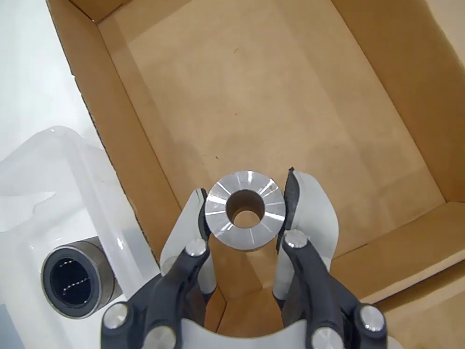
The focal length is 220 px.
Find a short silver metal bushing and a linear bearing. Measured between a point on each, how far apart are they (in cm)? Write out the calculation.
Short silver metal bushing: pixel (217, 207), depth ≈ 10.8 cm
Linear bearing: pixel (77, 278), depth ≈ 16.3 cm
Gap across the image ≈ 12.8 cm
Depth gap = 16.3 − 10.8 = 5.5 cm
Straight-line distance = √(gap across the image² + depth gap²) = √(12.8² + 5.5²) = 13.9 cm
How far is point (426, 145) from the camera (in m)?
0.16
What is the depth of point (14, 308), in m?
0.23
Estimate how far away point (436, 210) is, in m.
0.17
